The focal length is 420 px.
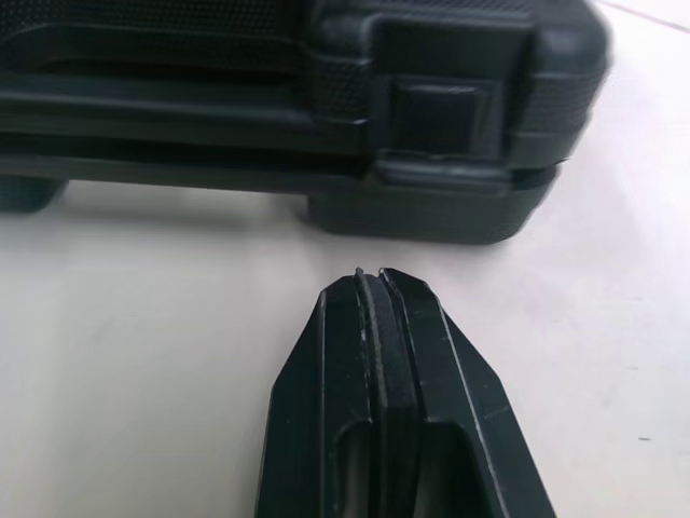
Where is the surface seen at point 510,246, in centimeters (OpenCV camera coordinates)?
(4.5, -0.3, 11.5)

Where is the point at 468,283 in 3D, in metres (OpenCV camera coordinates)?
(0.031, 0.006, 0.108)

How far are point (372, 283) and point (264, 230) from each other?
47mm

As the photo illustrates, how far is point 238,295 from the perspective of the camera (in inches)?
4.10

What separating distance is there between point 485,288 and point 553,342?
0.020m

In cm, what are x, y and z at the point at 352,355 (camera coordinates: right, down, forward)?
(0.1, 1.5, 6.4)

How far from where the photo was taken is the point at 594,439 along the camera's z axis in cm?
8.8

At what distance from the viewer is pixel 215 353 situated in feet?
0.316

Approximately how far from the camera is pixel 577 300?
10.6cm

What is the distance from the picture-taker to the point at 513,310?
0.104 meters

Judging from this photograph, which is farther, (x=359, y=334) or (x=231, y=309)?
(x=231, y=309)

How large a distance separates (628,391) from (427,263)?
0.053 metres

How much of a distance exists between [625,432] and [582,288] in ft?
0.113

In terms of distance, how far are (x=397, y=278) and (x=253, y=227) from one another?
0.052 meters

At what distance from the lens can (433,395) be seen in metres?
0.059

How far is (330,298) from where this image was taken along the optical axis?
0.075 meters

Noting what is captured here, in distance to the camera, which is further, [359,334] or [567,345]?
[567,345]

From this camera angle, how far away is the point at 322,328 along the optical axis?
0.068 meters

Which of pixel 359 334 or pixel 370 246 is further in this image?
pixel 370 246

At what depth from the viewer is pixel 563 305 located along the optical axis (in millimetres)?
105
